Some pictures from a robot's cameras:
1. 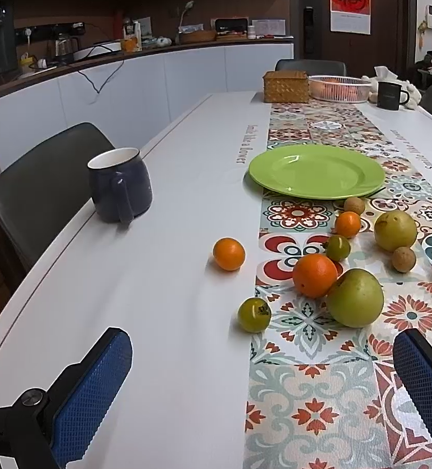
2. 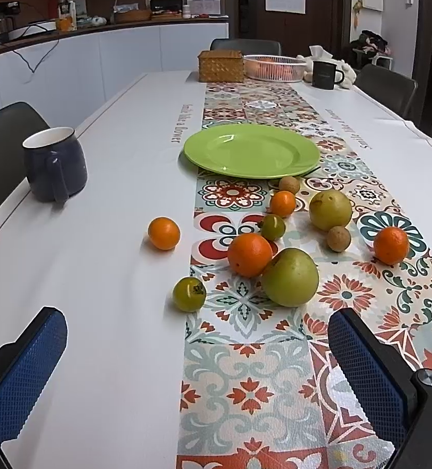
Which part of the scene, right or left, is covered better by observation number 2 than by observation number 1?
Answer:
right
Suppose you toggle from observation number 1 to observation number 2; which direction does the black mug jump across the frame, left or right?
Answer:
left
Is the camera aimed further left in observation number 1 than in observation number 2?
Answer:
yes
